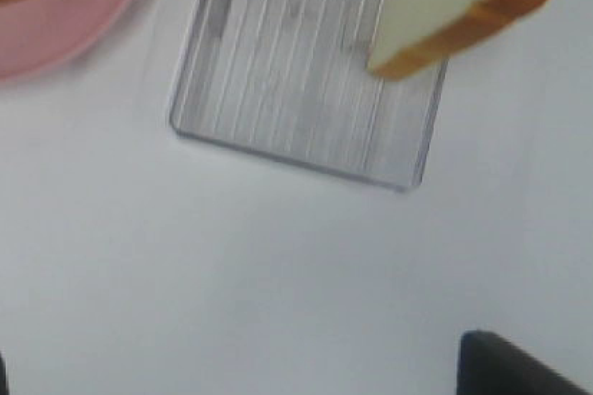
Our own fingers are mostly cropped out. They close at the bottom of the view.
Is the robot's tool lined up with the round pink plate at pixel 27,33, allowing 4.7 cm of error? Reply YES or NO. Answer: NO
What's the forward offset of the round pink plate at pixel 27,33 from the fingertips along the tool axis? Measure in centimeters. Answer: Approximately 29.6 cm.
